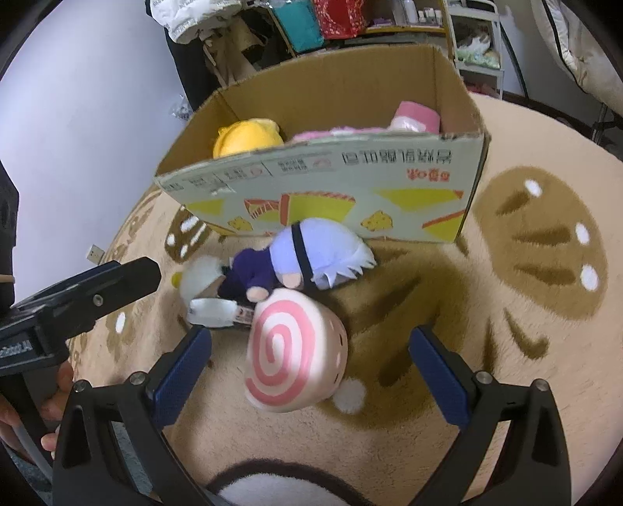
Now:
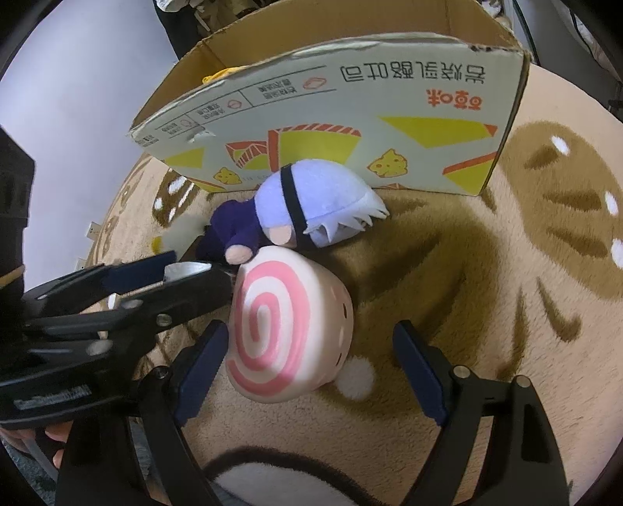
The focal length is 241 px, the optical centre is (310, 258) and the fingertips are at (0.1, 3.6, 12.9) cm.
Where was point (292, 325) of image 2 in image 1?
[301, 350]
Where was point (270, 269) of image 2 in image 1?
[283, 306]
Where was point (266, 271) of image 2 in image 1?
[280, 308]
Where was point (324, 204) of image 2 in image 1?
[327, 257]
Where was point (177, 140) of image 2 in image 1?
[201, 191]
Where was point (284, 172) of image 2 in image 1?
[294, 230]
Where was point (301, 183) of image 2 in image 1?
[308, 240]
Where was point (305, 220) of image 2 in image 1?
[312, 270]
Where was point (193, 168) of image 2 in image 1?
[211, 214]
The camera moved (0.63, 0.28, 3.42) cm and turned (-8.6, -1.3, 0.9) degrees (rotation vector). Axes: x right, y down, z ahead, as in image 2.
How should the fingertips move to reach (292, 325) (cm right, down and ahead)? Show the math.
In image 1: (301, 350)
Lens distortion: small
Corrected for the turn = (301, 350) rotated by (8.6, 1.3, -0.9) degrees = (308, 311)
Shift in x = 308 - 292 = 16 px
Pixels from centre = 308 - 310 = -2 px
Depth = (focal length * move right - pixels from centre * move ahead) / shift = (241 * 0.63 - (-2) * 3.42) / 16 = (151.83 - (-6.84)) / 16 = 158.67 / 16 = 9.9 cm
Right of the camera = (x - centre x) * depth / focal length = (292 - 310) * 9.9 / 241 = -0.7 cm
Down from the camera = (y - centre y) * depth / focal length = (325 - 258) * 9.9 / 241 = 2.8 cm
From the fingertips = (right, down, depth) - fingertips = (-0.7, 2.8, 9.9) - (0.1, 3.6, 12.9) = (-0.8, -0.8, -3.0) cm
If I closed now, would that point be between the fingertips? maybe
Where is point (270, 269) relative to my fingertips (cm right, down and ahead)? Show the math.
In image 1: (283, 306)
Lens distortion: small
Corrected for the turn = (283, 306) rotated by (8.6, 1.3, -0.9) degrees = (289, 270)
Shift in x = 289 - 270 = 19 px
Pixels from centre = 289 - 310 = -21 px
Depth = (focal length * move right - pixels from centre * move ahead) / shift = (241 * 0.63 - (-21) * 3.42) / 19 = (151.83 - (-71.82)) / 19 = 223.65 / 19 = 11.8 cm
Right of the camera = (x - centre x) * depth / focal length = (270 - 310) * 11.8 / 241 = -2.0 cm
Down from the camera = (y - centre y) * depth / focal length = (269 - 258) * 11.8 / 241 = 0.5 cm
From the fingertips = (right, down, depth) - fingertips = (-2.0, 0.5, 11.8) - (0.1, 3.6, 12.9) = (-2.1, -3.1, -1.1) cm
If I closed now, would that point be between the fingertips? no
